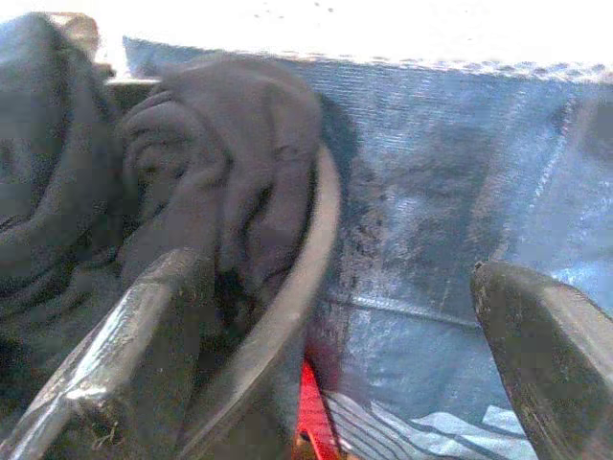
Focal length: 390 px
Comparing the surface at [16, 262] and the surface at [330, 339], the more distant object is the surface at [330, 339].
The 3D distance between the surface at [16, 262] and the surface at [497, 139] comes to 24.7 cm.
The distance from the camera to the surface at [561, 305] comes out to 7.1 cm.
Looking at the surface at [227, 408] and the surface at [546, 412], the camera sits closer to the surface at [546, 412].
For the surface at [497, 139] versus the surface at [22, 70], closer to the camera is the surface at [22, 70].
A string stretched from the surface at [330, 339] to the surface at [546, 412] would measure 32.4 cm.
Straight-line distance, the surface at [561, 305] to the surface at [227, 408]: 7.4 cm.
